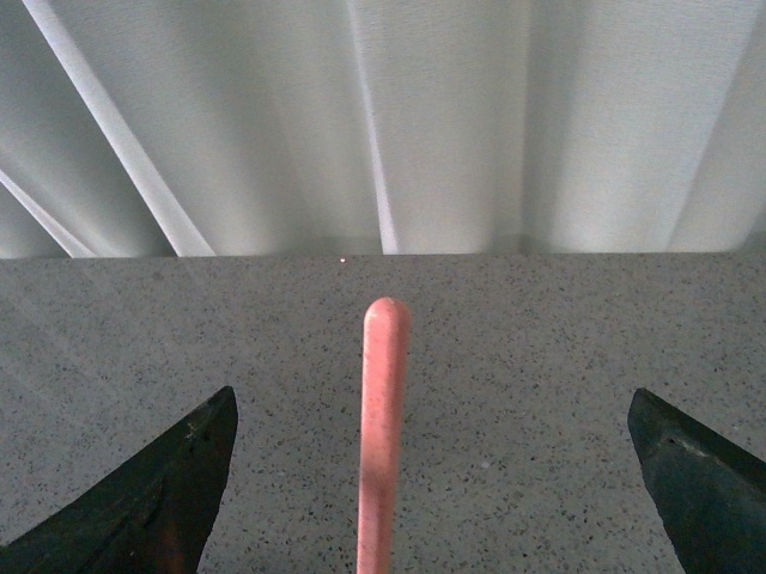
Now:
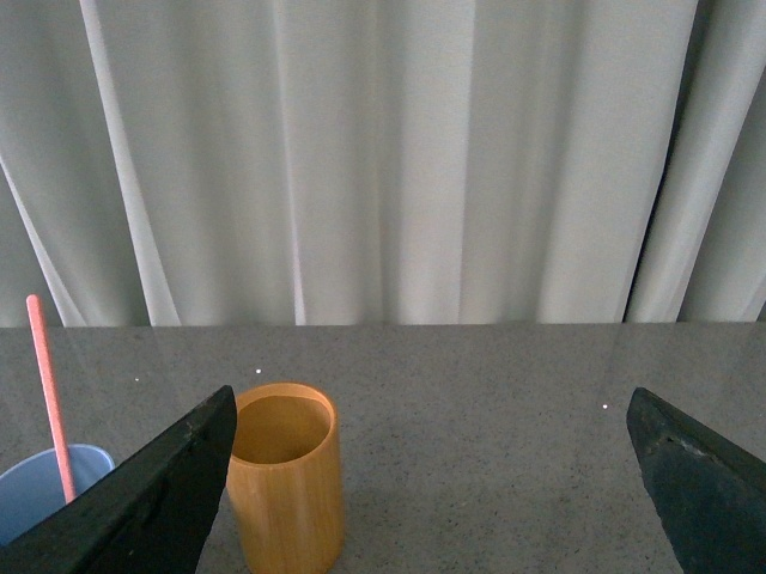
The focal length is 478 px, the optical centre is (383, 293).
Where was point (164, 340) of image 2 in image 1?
[191, 281]
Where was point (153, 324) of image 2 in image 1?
[180, 254]
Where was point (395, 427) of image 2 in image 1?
[567, 496]
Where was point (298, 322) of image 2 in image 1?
[386, 247]
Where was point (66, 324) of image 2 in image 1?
[72, 255]
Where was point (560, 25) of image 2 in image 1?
out of view
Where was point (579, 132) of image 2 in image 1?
out of view
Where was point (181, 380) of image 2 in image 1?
[208, 359]
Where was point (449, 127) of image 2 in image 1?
out of view
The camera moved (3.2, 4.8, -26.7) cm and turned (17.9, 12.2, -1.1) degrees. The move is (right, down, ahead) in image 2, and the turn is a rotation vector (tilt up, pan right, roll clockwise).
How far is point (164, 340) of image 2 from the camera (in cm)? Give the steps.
Same point in image 1: (191, 281)
Lens distortion: small
Corrected for the turn = (191, 281) rotated by (-17.9, -12.2, 1.1) degrees = (45, 437)
Parallax in x = 45 - 164 = -119 px
Pixels from centre = 45 - 383 = -338 px
Depth = (focal length × move right - pixels from centre × move ahead) / parallax = (478 × 3.2 - (-338) × (-26.7)) / (-119) = (1529.6 - 9024.6) / (-119) = -7495 / (-119) = 63.0 cm
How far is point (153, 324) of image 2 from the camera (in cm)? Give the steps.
Same point in image 1: (180, 254)
Lens distortion: small
Corrected for the turn = (180, 254) rotated by (-17.9, -12.2, 1.1) degrees = (37, 405)
Parallax in x = 37 - 153 = -116 px
Pixels from centre = 37 - 383 = -346 px
Depth = (focal length × move right - pixels from centre × move ahead) / parallax = (478 × 3.2 - (-346) × (-26.7)) / (-116) = (1529.6 - 9238.2) / (-116) = -7708.6 / (-116) = 66.5 cm
